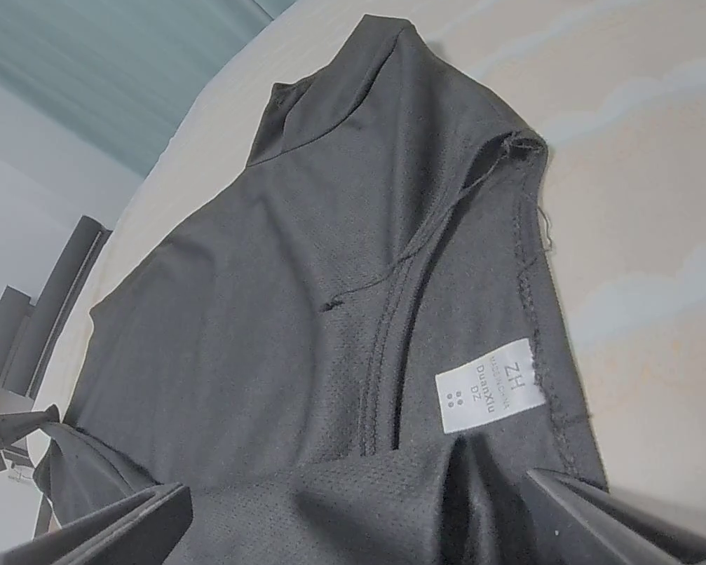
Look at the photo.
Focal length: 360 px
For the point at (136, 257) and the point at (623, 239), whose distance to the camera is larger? Probably the point at (136, 257).
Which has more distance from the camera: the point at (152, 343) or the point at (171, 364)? It would be the point at (152, 343).
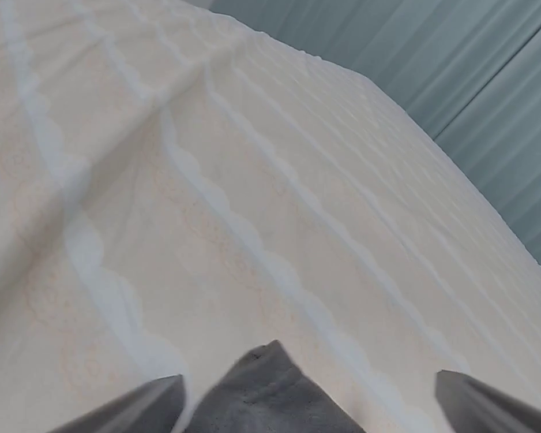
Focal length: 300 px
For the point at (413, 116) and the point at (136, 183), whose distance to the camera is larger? Probably the point at (413, 116).
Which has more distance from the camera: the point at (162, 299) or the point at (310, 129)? It would be the point at (310, 129).
